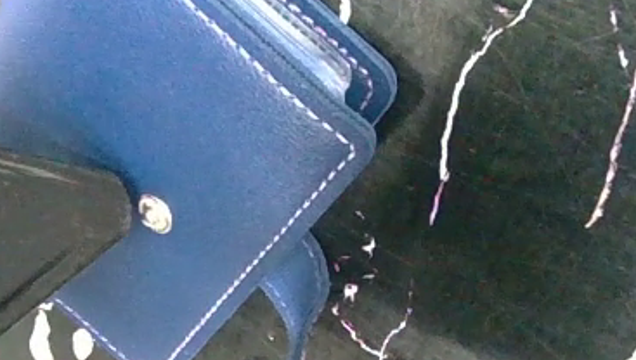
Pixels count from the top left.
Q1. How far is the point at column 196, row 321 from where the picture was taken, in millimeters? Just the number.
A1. 166

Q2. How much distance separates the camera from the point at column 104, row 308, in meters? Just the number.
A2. 0.177

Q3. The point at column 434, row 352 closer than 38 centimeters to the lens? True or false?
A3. true

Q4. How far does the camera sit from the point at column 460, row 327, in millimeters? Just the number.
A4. 155

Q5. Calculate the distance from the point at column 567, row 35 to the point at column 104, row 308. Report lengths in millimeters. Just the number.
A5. 118

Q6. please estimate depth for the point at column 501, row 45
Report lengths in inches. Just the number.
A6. 5.0

